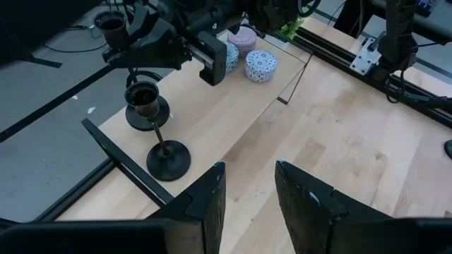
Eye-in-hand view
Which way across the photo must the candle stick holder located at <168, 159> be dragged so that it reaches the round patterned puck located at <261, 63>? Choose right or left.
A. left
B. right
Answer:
B. right
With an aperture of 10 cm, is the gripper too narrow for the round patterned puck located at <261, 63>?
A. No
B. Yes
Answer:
A. No
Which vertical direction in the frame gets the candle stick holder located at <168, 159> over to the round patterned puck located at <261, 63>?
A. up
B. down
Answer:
A. up
